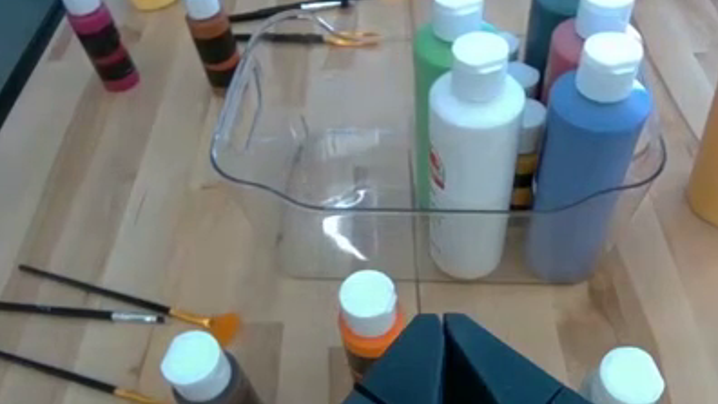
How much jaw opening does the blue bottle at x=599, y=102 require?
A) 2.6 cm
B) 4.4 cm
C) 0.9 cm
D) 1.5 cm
B)
